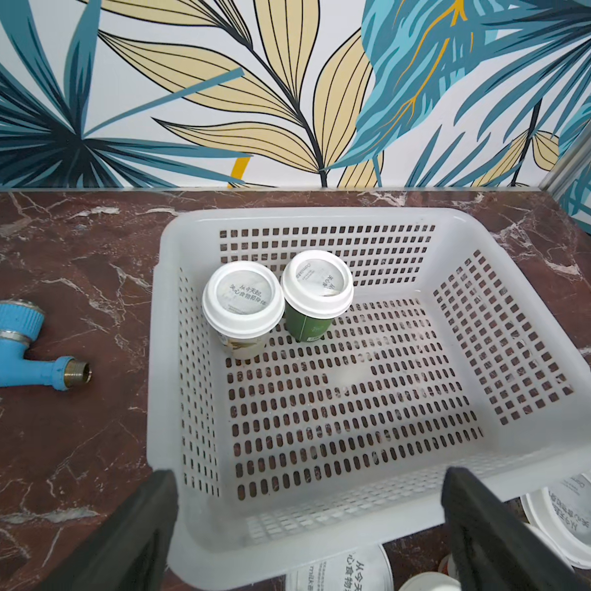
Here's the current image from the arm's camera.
What lateral offset do the fingertips have to make up to be aligned with the pale basket @ column 163, row 308? Spell it out. Answer: left eleven centimetres
The small blue tap fitting @ column 4, row 352 sideways from the fingers: how far? Spell it out. Answer: left twenty-six centimetres
Would the small blue tap fitting @ column 4, row 352 remain out ahead of the end effector after it moves 8 centimetres forward? Answer: yes
